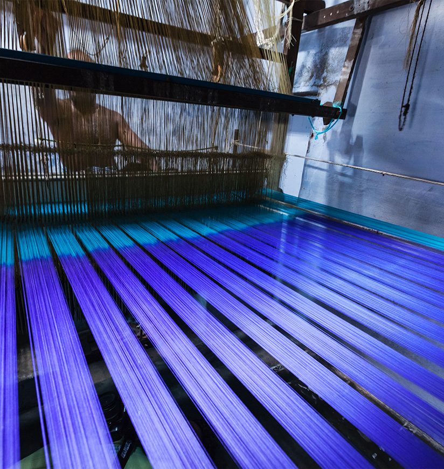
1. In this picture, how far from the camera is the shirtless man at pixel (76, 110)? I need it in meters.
around 1.79 meters
